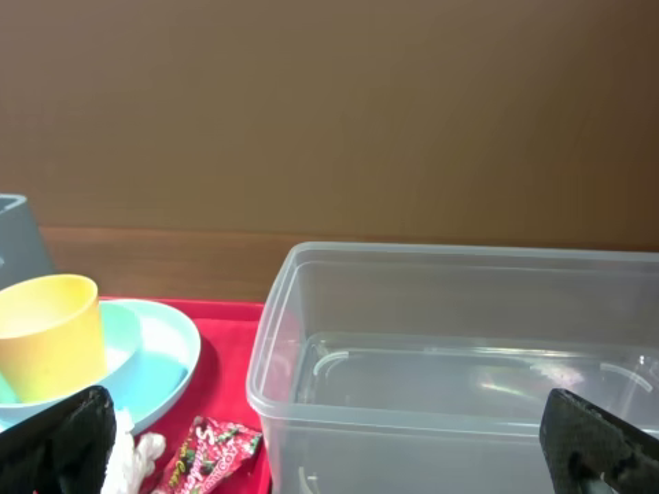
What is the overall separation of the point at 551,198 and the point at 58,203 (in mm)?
689

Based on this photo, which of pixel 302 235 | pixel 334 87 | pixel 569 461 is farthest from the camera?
pixel 302 235

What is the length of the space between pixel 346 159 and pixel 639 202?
0.38m

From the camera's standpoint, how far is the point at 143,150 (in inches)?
23.67

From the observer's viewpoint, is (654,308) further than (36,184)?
No

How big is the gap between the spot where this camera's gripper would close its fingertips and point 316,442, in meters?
0.14

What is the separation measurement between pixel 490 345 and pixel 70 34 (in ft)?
1.96

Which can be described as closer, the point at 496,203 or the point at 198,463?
the point at 198,463

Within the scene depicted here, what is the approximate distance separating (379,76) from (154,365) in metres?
0.41

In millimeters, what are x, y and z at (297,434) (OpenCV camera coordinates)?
(-15, 90, 213)

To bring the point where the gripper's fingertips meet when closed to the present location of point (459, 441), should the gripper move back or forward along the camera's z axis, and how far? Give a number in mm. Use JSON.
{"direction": "forward", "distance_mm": 112}

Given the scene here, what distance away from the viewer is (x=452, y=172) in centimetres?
57.9

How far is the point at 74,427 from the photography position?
0.08 metres

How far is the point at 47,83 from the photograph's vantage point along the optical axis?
1.878 ft

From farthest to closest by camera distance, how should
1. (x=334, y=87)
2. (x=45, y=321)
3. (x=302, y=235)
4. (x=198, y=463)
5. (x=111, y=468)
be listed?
(x=302, y=235)
(x=334, y=87)
(x=45, y=321)
(x=198, y=463)
(x=111, y=468)

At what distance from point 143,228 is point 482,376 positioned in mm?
505

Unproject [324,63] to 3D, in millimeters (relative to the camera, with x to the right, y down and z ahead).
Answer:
(-6, -222, 537)

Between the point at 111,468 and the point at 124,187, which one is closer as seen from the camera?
the point at 111,468

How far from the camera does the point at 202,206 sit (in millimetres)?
629

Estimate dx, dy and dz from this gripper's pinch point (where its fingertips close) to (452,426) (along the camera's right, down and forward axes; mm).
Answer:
(56, 47, 107)

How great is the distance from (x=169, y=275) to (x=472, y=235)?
39.8 centimetres

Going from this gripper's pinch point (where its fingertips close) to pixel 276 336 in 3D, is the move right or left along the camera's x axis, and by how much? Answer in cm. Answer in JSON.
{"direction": "left", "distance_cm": 3.0}

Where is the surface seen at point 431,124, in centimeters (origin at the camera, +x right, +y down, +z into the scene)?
(12.8, -15.3, 55.6)

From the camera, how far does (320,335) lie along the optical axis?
39.9 cm

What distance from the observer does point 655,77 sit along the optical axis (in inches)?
20.16

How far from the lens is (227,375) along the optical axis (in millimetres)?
365

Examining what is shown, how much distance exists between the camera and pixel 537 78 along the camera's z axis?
20.63 inches
